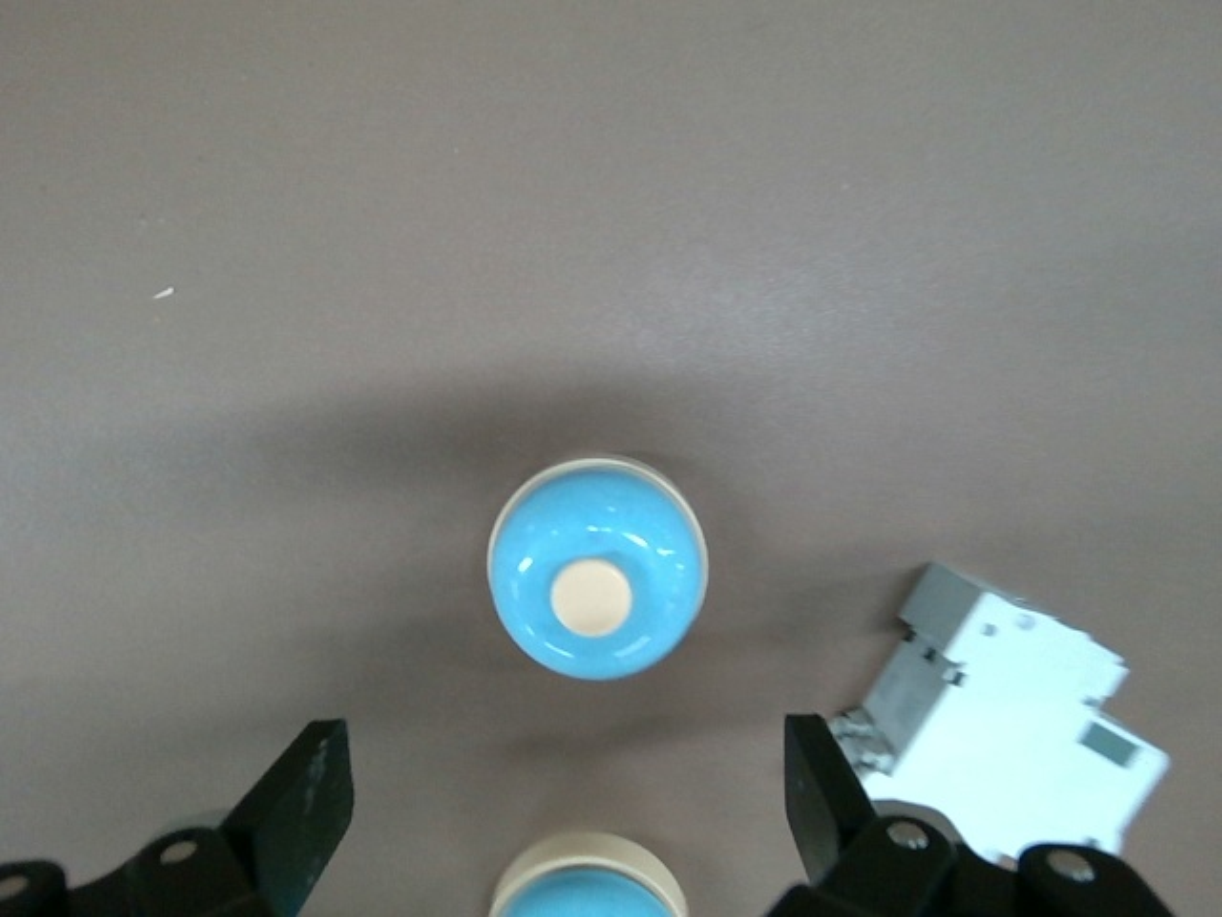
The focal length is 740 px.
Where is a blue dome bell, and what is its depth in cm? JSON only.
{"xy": [598, 593], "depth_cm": 18.4}
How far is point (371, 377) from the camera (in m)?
0.22
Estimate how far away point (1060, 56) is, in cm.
20.6
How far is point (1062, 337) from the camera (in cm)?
21.4
